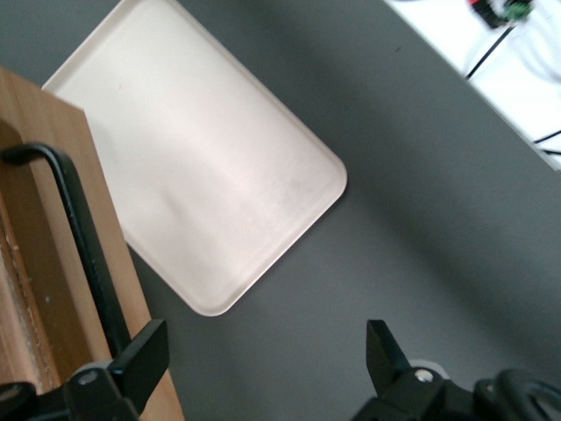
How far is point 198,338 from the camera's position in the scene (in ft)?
1.493

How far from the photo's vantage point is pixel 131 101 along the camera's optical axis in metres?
0.454

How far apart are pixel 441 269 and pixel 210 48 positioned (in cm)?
42.2

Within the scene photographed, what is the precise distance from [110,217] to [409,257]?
0.356 m

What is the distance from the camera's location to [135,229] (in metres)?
0.456

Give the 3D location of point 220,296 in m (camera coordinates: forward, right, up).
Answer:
(0.452, -0.086, -0.114)

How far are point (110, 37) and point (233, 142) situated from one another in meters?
0.222

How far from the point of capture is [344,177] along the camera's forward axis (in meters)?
0.440

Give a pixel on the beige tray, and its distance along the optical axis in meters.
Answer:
(211,176), 0.451 meters

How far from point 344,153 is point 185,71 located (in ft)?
0.782

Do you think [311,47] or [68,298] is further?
[311,47]

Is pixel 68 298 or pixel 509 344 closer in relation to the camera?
pixel 68 298

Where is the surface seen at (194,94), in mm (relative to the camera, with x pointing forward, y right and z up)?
(450, -121, 156)

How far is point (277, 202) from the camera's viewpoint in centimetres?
44.7

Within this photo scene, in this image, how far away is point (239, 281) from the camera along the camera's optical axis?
451 millimetres

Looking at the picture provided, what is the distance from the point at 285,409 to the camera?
450mm

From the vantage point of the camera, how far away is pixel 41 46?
458mm
